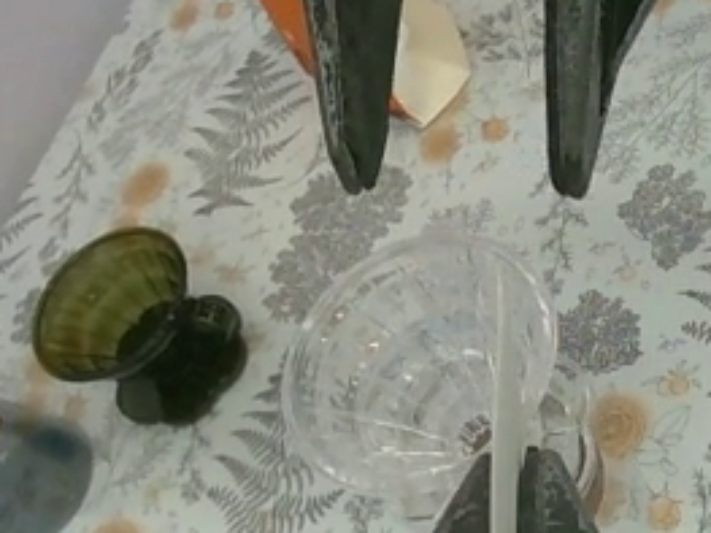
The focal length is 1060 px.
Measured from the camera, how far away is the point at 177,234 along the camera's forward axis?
788 millimetres

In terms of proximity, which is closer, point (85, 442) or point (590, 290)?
point (590, 290)

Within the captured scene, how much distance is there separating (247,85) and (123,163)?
113mm

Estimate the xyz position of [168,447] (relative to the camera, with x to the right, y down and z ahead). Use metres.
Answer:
(-0.115, 0.114, 0.685)

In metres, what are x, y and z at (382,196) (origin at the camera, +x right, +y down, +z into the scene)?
(0.020, -0.046, 0.722)

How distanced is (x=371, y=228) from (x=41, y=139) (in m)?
0.347

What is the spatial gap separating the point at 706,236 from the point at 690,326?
0.194 feet

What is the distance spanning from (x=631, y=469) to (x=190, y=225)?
383 mm

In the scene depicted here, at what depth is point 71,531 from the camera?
26.87 inches

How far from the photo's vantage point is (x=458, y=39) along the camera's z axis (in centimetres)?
72.8

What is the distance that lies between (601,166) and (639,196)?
1.43 inches

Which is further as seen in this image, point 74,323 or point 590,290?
point 74,323

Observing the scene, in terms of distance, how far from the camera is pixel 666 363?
0.561 m

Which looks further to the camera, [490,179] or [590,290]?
[490,179]

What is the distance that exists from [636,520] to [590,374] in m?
0.091

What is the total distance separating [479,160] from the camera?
0.700m

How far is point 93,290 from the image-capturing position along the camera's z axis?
699 mm

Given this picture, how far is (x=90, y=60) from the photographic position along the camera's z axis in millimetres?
963

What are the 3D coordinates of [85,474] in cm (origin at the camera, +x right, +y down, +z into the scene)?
(-16.9, 13.3, 69.9)

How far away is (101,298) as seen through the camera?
70.1cm

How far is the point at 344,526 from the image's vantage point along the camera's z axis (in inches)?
23.52
